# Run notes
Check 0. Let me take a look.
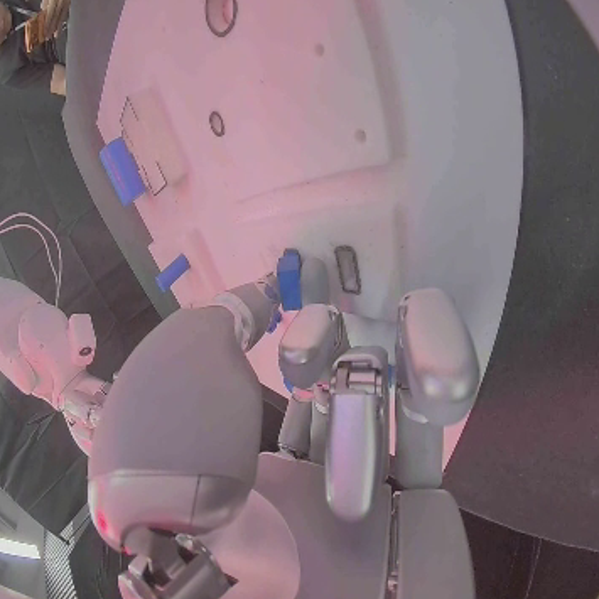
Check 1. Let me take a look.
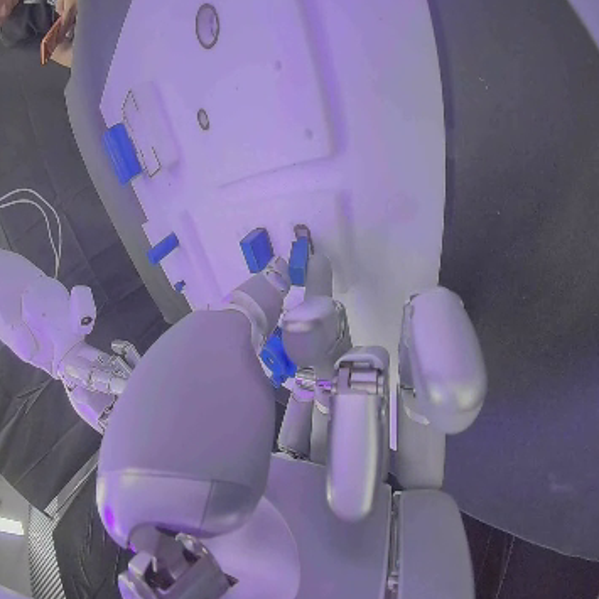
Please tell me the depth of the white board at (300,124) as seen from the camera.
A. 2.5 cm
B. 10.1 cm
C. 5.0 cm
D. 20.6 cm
B
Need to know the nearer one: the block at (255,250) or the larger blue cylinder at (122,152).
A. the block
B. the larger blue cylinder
A
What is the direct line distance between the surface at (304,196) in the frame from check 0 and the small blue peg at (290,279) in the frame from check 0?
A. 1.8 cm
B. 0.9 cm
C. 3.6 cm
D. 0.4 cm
C
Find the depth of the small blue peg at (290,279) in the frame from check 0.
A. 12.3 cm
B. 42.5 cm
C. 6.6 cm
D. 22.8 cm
A
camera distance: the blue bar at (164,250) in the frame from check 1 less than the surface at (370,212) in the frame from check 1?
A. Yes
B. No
B
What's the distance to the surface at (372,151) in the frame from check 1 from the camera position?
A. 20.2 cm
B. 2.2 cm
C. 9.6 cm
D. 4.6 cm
C
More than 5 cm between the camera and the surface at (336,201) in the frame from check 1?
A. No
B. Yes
B
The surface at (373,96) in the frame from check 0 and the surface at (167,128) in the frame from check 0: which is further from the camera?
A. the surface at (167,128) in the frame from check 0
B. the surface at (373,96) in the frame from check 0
A
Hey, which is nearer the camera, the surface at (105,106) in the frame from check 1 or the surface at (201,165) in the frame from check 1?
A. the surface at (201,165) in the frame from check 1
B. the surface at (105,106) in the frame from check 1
A
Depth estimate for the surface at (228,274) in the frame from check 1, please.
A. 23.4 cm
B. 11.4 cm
A
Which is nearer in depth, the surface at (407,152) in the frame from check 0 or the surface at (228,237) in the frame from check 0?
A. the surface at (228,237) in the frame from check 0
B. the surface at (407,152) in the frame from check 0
B
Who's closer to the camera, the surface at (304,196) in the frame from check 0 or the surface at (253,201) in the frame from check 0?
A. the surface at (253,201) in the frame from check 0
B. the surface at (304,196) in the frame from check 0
B
